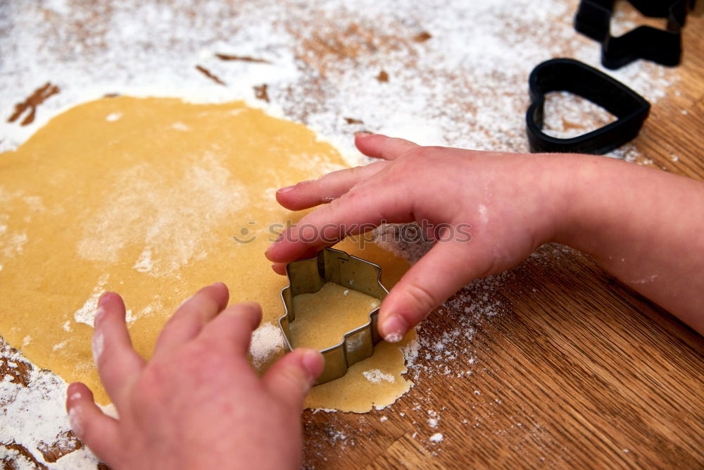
[request] Camera-to-black plastic cookie cutter at (588, 91) range?
[reply] 45 centimetres
[request] Quick one: depth of the spot at pixel (375, 350)?
[reply] 36 centimetres
[request] does the metal cookie cutter at (348, 279) exceed 24 centimetres in distance from the camera
[reply] Yes
[request] How far away from the viewer does the spot at pixel (424, 126) sit?
[reply] 44 centimetres
[request] Is it more than 20 centimetres from the camera to the spot at pixel (80, 264)?
[reply] Yes
[request] Compute the depth of the spot at pixel (523, 313) in camera coordinates.
[reply] 37 centimetres
